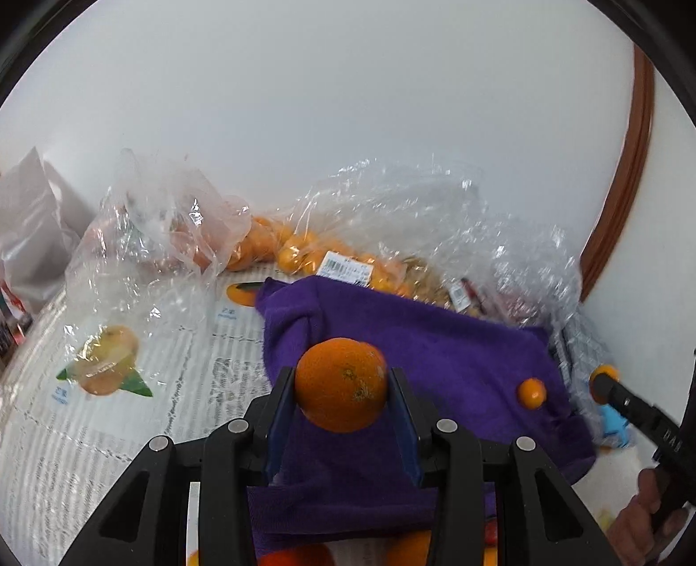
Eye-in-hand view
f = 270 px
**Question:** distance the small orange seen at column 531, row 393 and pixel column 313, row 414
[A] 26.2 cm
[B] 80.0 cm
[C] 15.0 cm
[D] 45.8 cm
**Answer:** A

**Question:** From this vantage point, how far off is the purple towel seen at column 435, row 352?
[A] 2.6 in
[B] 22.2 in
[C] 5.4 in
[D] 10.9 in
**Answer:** D

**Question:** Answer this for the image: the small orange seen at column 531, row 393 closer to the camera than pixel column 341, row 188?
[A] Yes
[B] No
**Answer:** A

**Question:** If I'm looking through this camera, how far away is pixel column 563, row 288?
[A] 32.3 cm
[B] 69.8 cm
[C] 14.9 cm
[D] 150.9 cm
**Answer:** A

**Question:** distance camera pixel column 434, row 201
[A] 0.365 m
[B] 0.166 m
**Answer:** A

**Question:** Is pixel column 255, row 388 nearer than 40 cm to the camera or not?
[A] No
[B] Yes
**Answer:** B

